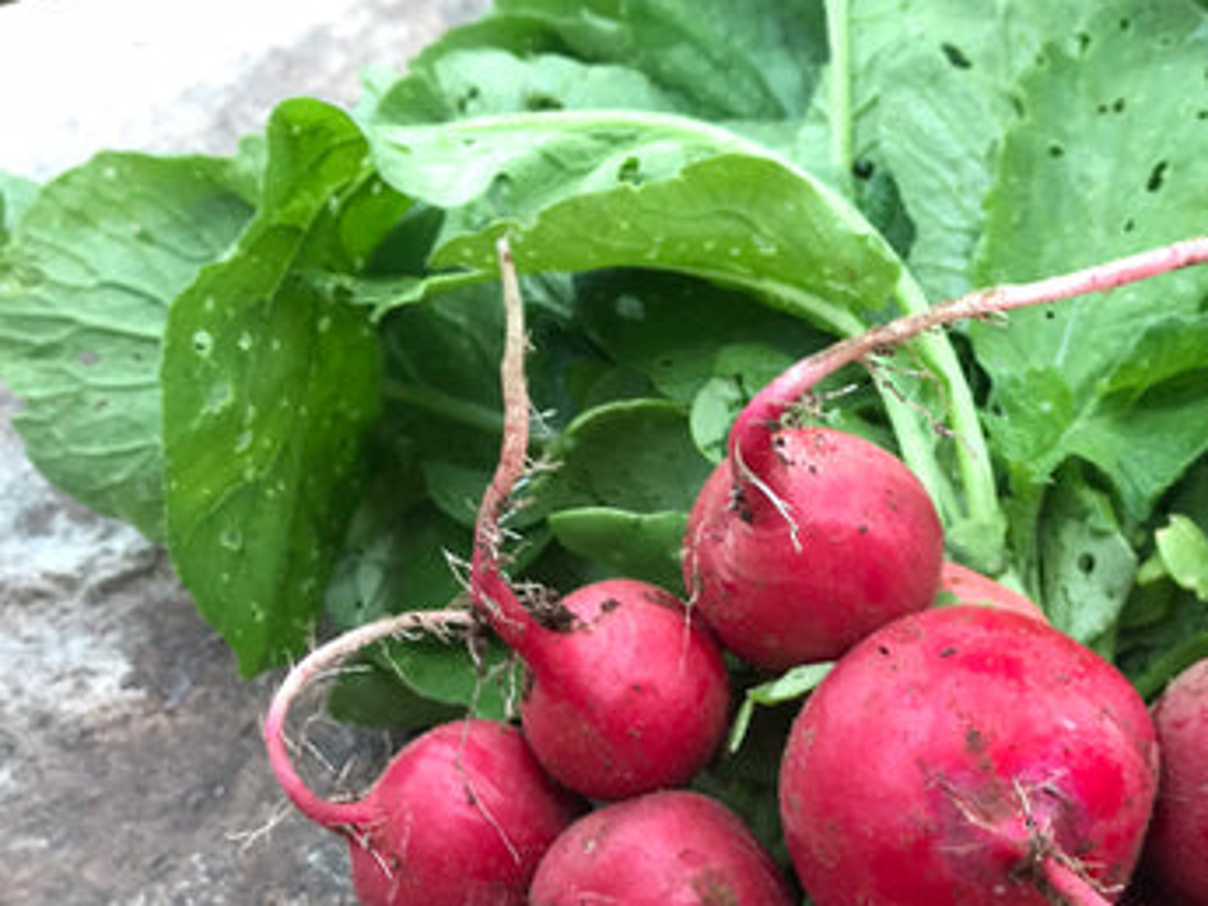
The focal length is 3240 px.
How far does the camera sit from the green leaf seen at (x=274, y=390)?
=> 446 mm
